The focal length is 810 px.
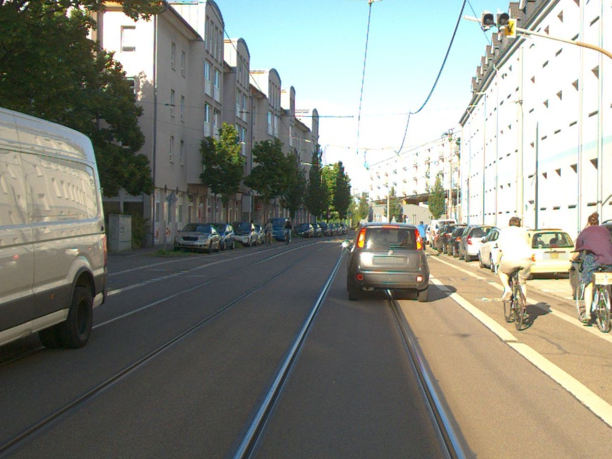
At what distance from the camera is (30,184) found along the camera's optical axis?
8.58m

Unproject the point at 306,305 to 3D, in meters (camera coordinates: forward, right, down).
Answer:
(15.04, 0.02, 1.35)

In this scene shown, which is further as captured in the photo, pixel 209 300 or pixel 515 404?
pixel 209 300

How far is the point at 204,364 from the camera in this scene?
889cm

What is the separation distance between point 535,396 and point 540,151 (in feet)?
100

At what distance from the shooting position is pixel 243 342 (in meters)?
10.5

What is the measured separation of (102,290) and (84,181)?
141 centimetres

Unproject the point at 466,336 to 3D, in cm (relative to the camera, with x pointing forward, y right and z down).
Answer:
(1120, 226, 143)

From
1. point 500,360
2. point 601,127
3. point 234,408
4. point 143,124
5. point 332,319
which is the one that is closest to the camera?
point 234,408

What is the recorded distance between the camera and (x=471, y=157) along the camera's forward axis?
6628 cm

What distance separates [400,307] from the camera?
14.6 meters

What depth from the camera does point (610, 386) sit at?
306 inches

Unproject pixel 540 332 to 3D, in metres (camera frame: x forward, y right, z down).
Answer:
(11.88, 3.52, 1.48)

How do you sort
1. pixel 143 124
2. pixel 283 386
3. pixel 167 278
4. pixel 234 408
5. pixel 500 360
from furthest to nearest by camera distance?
pixel 143 124
pixel 167 278
pixel 500 360
pixel 283 386
pixel 234 408

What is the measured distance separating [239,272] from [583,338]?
15303mm

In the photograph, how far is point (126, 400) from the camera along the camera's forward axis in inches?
279

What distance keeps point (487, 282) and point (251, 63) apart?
51.8 meters

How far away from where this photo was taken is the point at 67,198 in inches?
380

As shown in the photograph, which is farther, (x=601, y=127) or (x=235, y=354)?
(x=601, y=127)

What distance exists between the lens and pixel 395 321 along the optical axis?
41.5 ft

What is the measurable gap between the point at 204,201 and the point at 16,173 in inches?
2010

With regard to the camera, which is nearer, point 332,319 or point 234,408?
point 234,408

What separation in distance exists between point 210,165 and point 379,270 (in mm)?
37854
